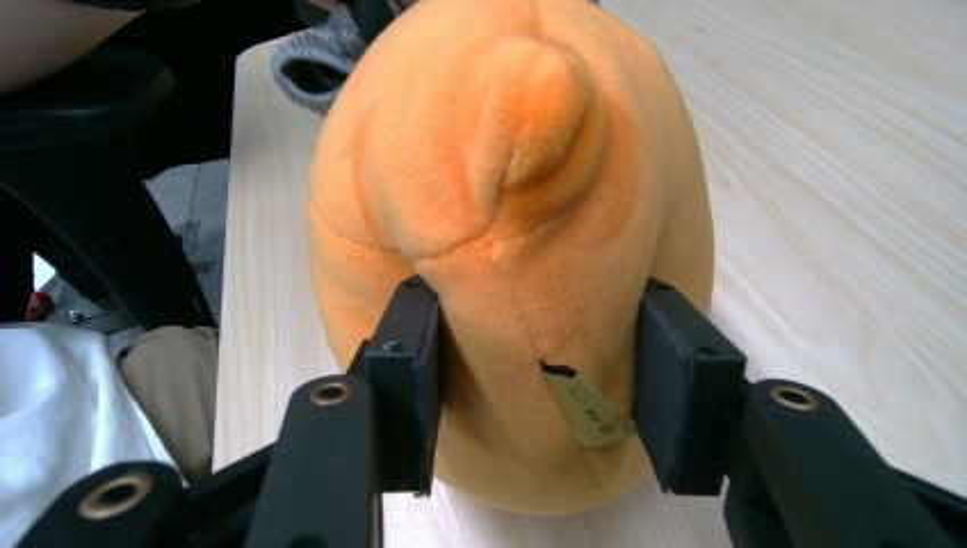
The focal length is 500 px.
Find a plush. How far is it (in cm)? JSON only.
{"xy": [514, 229], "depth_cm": 8.1}
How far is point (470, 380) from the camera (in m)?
0.091
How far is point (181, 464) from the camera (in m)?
0.289
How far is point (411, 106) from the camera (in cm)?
8.2
